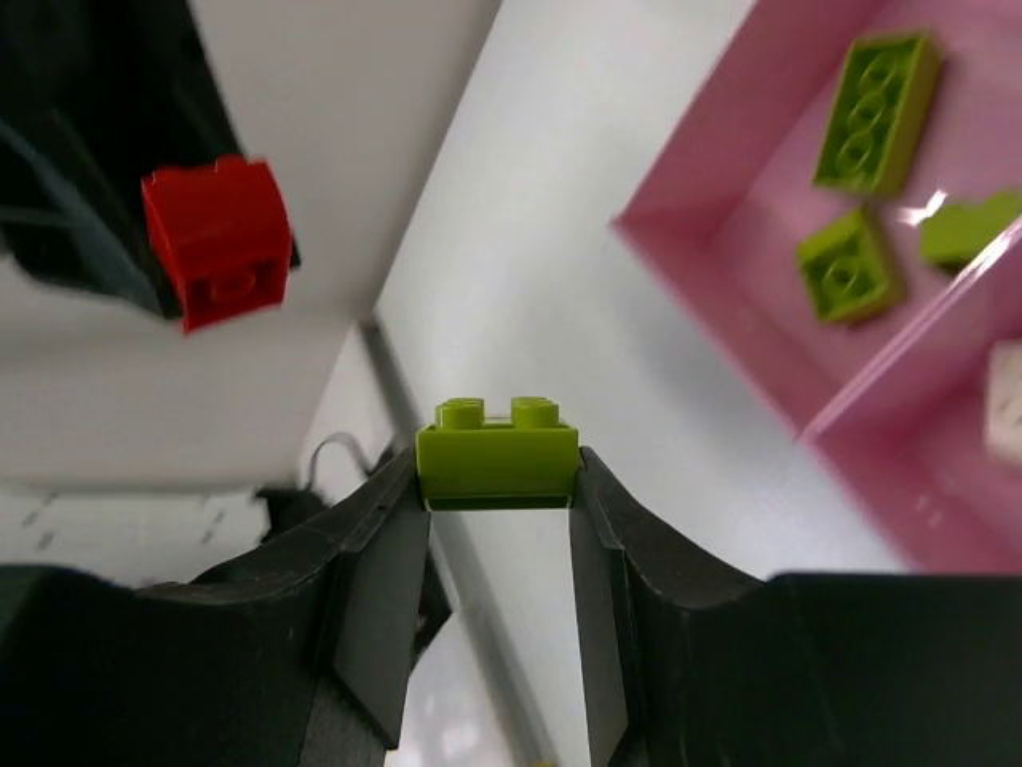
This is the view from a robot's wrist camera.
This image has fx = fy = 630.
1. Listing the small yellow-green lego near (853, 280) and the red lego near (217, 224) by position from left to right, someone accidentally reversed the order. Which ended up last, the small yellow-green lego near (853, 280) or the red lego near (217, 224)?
The red lego.
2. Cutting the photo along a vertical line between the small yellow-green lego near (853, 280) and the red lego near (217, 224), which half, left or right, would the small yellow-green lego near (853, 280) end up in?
Right.
